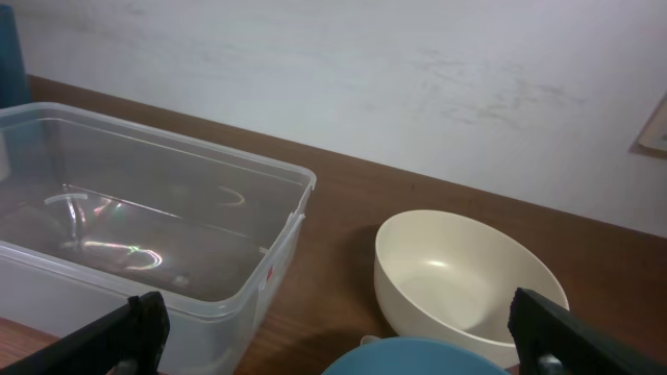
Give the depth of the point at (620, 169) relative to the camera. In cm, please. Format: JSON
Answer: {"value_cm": 53.9}
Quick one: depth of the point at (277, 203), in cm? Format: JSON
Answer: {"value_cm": 34.7}
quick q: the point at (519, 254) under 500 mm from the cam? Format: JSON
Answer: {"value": true}
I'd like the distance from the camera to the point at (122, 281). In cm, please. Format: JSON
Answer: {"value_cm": 18.4}
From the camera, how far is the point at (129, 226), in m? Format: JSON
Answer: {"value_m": 0.364}
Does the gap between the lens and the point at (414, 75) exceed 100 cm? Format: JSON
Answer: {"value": false}
